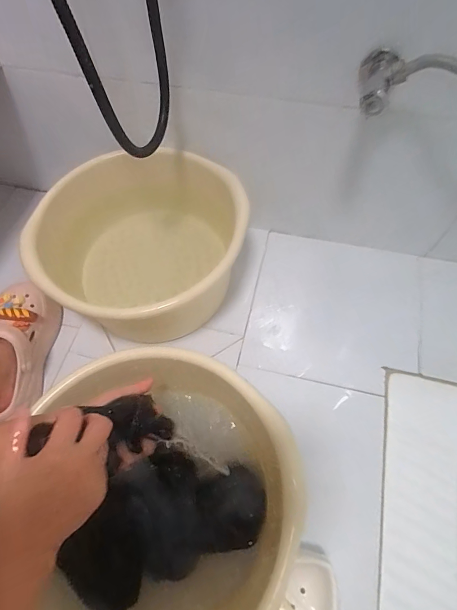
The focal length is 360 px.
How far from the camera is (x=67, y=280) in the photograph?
2.153 feet

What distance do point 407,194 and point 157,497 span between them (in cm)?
63.0

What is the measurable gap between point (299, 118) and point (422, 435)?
531mm

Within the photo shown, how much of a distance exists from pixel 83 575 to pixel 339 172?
2.294 ft

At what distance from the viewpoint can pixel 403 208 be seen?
65.1cm

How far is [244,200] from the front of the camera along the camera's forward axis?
1.792 feet

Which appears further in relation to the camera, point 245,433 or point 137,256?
point 137,256

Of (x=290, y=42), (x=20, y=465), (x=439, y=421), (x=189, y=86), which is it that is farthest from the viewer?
(x=439, y=421)

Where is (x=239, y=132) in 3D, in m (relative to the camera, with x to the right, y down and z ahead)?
(0.018, -0.278, 0.578)

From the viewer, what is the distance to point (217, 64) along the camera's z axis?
0.493 metres

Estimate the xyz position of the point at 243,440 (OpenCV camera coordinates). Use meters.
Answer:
(0.022, 0.198, 0.526)

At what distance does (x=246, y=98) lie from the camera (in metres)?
0.526

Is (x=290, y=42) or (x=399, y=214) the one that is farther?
(x=399, y=214)

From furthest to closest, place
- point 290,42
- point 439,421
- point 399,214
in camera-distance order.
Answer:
1. point 399,214
2. point 439,421
3. point 290,42

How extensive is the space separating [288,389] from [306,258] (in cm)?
28.0

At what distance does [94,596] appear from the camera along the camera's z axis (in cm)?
43.5

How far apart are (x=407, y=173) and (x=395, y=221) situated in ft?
0.339

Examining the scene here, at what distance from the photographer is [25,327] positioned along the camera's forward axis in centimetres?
58.7

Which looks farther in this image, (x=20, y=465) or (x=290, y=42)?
(x=290, y=42)

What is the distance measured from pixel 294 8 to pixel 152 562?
0.716m

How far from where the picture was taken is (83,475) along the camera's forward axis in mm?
321

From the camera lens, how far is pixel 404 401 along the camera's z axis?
590mm

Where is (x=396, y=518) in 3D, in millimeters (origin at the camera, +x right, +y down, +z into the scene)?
(242, 307, 516)
